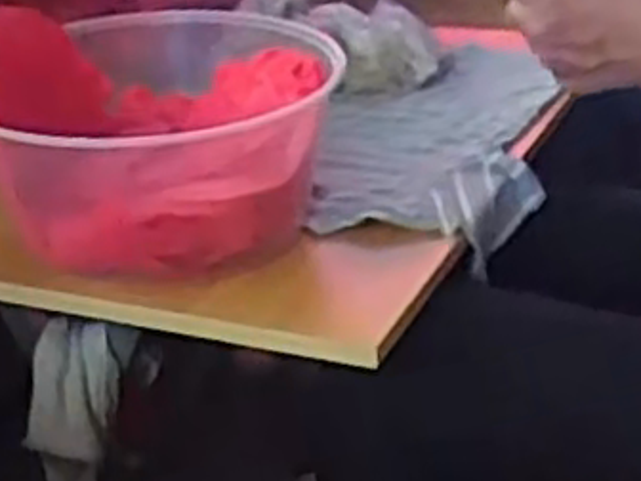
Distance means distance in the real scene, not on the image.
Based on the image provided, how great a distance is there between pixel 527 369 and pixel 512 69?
40.8 cm

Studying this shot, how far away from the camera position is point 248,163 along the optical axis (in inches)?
28.09

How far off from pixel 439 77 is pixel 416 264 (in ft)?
1.017

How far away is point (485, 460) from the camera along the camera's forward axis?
2.298ft

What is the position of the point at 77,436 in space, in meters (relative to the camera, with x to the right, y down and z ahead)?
(-0.174, 0.140, 0.877)

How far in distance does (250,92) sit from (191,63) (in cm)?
22.2

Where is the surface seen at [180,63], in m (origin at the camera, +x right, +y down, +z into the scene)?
(-0.114, -0.143, 1.007)

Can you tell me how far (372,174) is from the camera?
0.823m

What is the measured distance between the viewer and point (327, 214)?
2.506 feet

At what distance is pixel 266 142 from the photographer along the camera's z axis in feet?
2.335

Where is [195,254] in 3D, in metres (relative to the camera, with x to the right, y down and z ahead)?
(-0.071, 0.008, 0.698)

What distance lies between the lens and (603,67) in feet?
2.387

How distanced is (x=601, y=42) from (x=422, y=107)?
0.824ft

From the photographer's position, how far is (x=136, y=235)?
2.233ft

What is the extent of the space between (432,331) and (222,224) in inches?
5.13

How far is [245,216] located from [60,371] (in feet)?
0.930

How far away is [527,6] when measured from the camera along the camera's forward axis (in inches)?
29.08

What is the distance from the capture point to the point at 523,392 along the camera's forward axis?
69.1 cm
